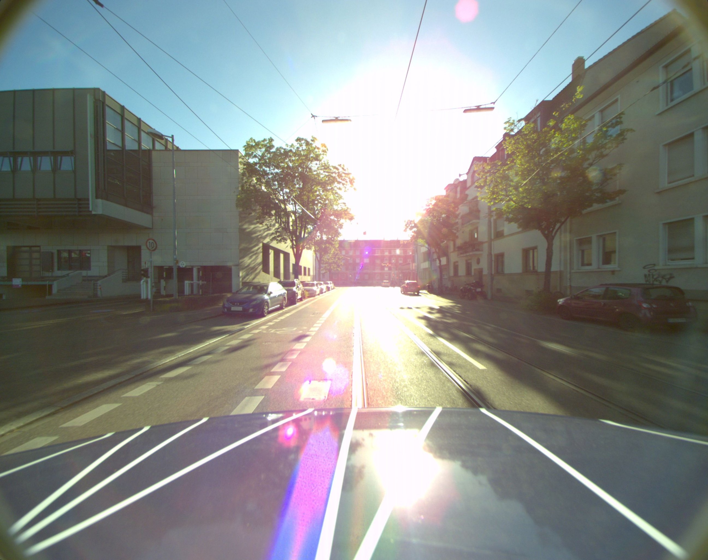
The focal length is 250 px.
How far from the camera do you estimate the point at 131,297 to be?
1798 centimetres

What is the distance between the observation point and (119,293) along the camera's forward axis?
1761 cm

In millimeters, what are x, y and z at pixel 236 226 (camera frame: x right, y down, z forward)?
(-9361, -4378, 19516)

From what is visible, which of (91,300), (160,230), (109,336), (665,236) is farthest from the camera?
(160,230)

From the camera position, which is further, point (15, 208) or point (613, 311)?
point (15, 208)

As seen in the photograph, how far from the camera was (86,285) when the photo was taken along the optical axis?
57.2 feet

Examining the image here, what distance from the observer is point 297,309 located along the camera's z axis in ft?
48.3

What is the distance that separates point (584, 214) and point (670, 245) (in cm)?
398

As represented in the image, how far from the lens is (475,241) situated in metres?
23.6

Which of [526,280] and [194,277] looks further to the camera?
[194,277]

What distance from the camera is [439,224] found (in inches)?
1003

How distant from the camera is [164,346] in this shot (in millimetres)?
6408

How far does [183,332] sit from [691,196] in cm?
1825

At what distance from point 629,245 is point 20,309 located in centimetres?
2829

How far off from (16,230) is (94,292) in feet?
37.3

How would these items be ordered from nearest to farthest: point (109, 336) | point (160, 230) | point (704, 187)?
point (109, 336) → point (704, 187) → point (160, 230)

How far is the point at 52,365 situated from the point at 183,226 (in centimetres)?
1744

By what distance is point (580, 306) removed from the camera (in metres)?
9.29

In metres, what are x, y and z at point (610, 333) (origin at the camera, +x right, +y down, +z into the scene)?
(8.29, 1.63, 8.07)

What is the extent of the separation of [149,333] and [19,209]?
1812cm

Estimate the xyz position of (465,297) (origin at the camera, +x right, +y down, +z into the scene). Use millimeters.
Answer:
(9172, 1235, 20824)

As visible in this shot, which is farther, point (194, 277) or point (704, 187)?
point (194, 277)

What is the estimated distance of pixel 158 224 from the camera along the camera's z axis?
19534 mm
